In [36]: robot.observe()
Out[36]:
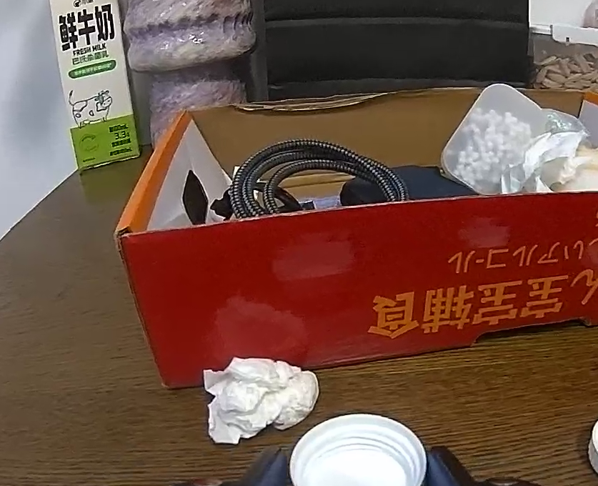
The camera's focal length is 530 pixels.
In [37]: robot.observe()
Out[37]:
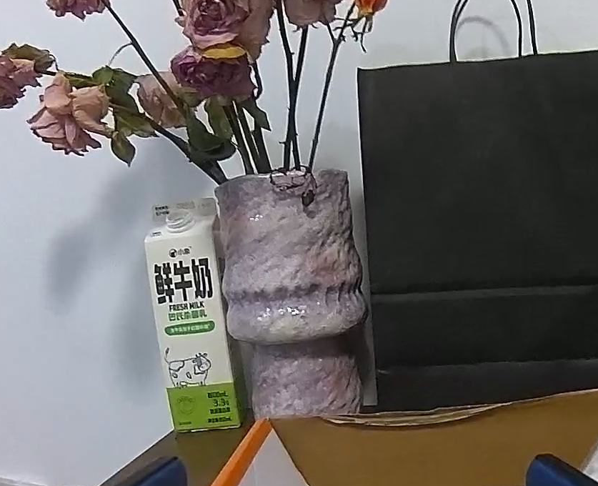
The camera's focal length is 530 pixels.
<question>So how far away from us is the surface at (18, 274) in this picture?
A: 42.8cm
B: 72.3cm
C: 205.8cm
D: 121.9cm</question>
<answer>B</answer>
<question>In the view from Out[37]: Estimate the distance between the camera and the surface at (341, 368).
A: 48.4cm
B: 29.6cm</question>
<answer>A</answer>
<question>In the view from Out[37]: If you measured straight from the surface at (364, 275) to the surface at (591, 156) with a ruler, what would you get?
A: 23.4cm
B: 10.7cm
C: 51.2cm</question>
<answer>A</answer>
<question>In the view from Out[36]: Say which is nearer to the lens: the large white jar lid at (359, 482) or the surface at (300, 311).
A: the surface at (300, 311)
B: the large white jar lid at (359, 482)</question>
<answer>B</answer>
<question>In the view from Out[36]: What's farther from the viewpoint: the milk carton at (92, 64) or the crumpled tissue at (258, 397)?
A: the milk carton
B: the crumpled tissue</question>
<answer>A</answer>
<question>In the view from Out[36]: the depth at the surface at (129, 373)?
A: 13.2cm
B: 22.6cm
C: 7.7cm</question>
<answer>B</answer>
